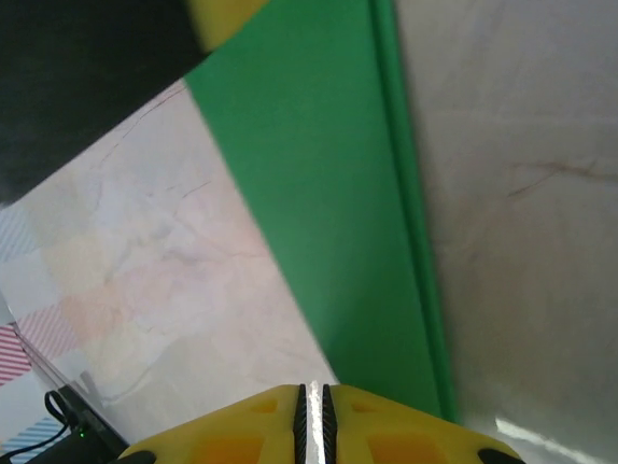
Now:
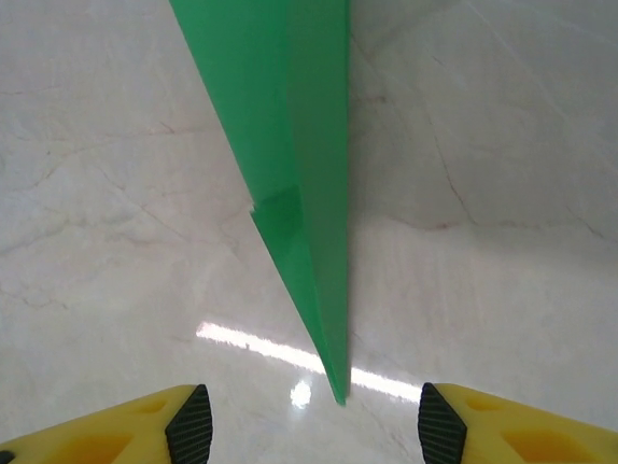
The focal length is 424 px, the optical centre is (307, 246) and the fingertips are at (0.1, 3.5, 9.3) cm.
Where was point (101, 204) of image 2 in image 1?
[145, 219]
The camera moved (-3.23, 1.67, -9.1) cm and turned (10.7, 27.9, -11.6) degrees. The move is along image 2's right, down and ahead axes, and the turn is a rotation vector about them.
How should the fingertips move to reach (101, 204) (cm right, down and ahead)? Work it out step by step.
Same point in image 1: (145, 219)
Lens distortion: small
Without the rotation = (145, 219) rotated by (-10.7, -27.9, 11.6) degrees = (-170, 233)
Parallax in x = -170 - 101 = -271 px
Pixels from centre = -170 - 307 = -477 px
Depth = (focal length · move right - pixels from centre · move ahead) / parallax = (424 · (-3.23) - (-477) · (-9.1)) / (-271) = (-1369.52 - 4340.7) / (-271) = -5710.22 / (-271) = 21.1 cm
Right of the camera = (x - centre x) · depth / focal length = (101 - 307) · 21.1 / 424 = -10.3 cm
Down from the camera = (y - centre y) · depth / focal length = (204 - 246) · 21.1 / 424 = -2.1 cm
Offset = (right, down, depth) - fingertips = (-10.3, -2.1, 21.1) - (0.1, 3.5, 9.3) = (-10.4, -5.6, 11.8) cm
Would the fingertips close on that exact spot? no
